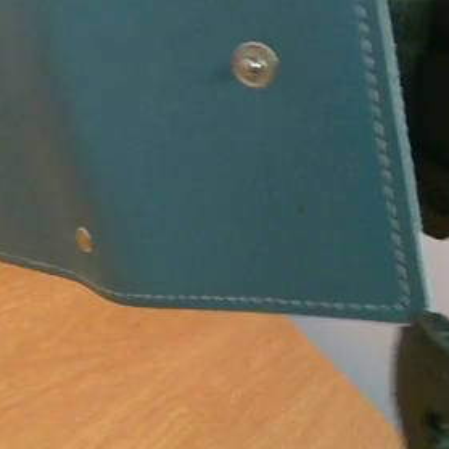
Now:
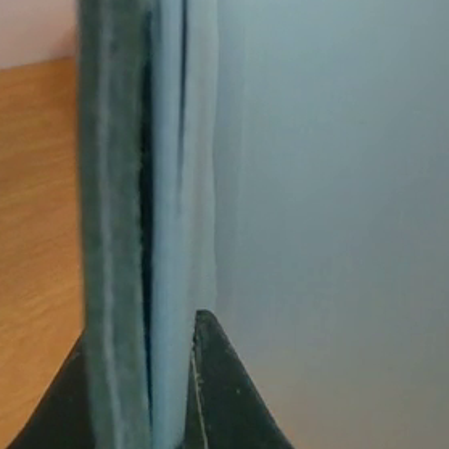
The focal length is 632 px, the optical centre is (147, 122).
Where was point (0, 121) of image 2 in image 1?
out of view
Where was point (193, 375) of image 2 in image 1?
on the gripper
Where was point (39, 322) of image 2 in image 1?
out of view
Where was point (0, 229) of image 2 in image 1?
out of view
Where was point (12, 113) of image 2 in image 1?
out of view
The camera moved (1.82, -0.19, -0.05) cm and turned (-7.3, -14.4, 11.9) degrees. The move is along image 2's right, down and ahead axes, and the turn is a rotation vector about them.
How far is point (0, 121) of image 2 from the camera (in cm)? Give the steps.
Same point in image 1: out of view, so can't triangulate
Depth ≈ 66.8 cm
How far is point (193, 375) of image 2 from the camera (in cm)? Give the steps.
Same point in image 1: it moves with the camera, so can't triangulate
Depth ≈ 7.3 cm
